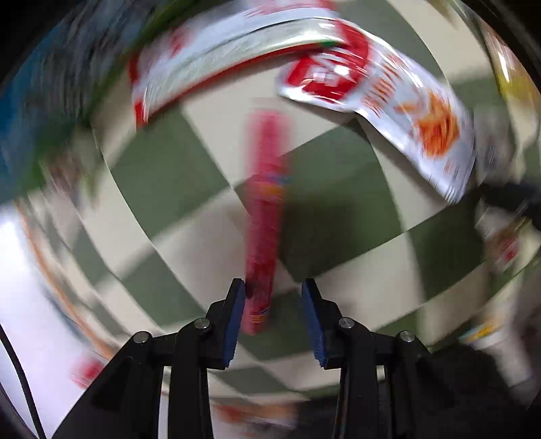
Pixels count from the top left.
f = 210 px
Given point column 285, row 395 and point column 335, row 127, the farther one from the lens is point column 285, row 395.
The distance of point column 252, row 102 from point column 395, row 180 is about three inches.
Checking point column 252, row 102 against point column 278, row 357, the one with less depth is point column 252, row 102.
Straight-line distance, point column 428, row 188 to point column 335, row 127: two inches.
